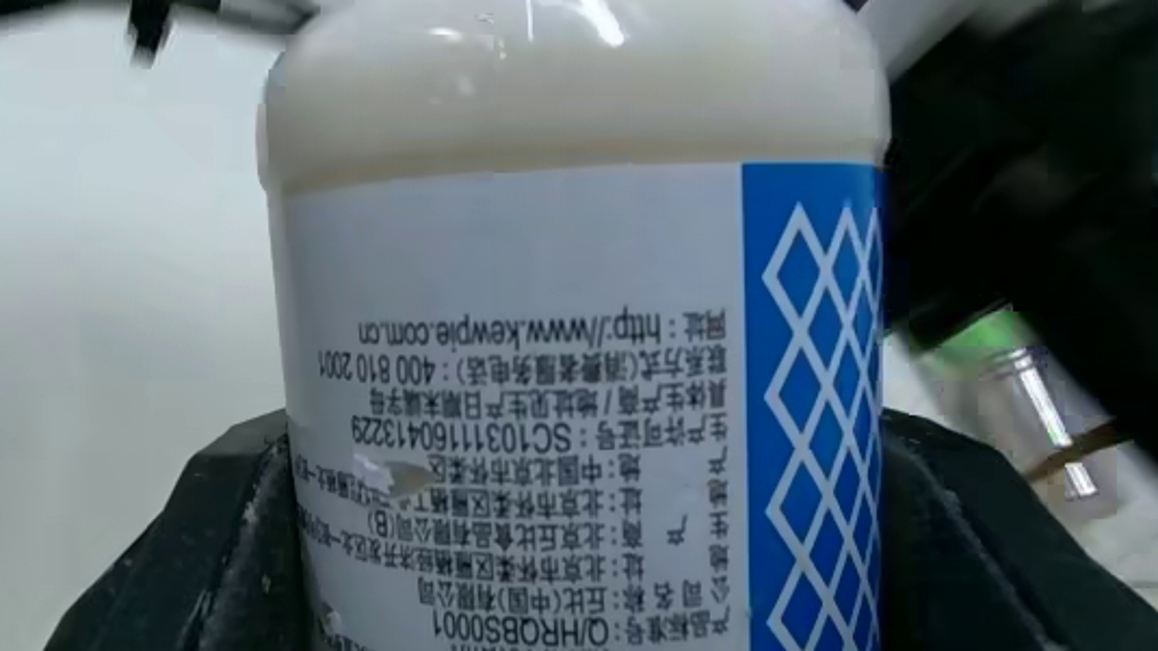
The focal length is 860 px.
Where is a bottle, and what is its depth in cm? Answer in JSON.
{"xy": [572, 182], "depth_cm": 6.0}
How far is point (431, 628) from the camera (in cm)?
6.5
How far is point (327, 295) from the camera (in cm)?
6.8
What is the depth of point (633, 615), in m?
0.062
